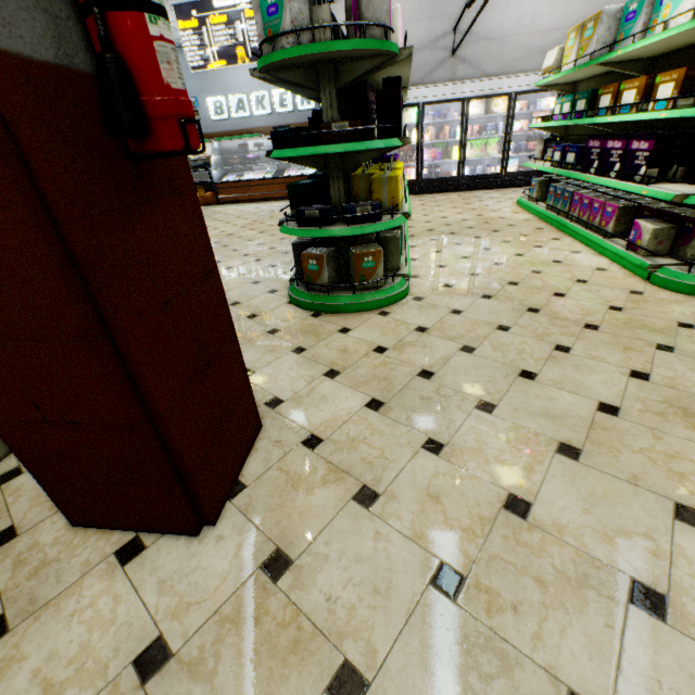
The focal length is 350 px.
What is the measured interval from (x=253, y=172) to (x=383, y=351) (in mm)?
10404

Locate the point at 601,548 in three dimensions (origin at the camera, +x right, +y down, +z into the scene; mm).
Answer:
(923, 733, 1265)

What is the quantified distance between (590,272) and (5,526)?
4.74 meters

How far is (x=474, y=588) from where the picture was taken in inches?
46.9

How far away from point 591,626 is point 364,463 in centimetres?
96

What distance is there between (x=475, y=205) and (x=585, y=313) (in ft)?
16.9

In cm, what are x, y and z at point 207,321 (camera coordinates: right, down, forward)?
(-57, -10, 143)

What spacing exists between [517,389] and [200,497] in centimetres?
177

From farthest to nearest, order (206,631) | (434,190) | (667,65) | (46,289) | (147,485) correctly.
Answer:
(434,190), (667,65), (147,485), (206,631), (46,289)

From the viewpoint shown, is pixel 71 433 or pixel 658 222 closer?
pixel 71 433

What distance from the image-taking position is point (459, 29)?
805 centimetres

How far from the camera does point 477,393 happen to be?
6.78ft

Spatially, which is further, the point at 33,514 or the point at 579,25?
the point at 579,25

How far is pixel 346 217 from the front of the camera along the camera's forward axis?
2846 mm

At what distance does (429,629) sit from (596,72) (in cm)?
672

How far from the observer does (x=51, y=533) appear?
59.4 inches

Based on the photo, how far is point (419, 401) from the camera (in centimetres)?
205

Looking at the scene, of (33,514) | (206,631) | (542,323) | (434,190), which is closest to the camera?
(206,631)

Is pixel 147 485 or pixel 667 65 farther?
pixel 667 65

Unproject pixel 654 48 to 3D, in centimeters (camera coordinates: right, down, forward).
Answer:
(300, -292, 340)

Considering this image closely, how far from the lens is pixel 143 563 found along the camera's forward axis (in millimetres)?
1364

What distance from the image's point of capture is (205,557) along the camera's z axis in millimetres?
1361

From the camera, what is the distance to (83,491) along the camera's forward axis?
1374mm
